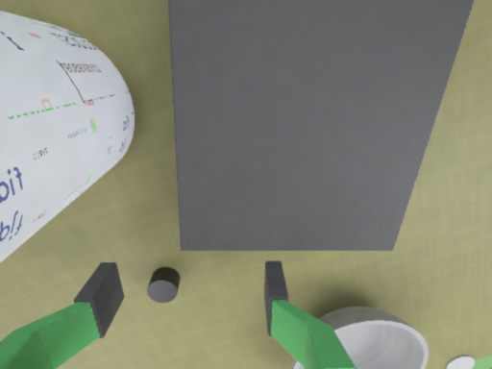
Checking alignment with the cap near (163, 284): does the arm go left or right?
left
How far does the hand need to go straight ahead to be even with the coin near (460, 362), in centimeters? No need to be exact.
3
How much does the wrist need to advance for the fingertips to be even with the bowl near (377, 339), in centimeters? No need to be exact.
2
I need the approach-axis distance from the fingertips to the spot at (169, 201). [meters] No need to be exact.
0.02
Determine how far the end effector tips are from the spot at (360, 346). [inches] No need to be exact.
6
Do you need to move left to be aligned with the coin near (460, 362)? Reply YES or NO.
NO
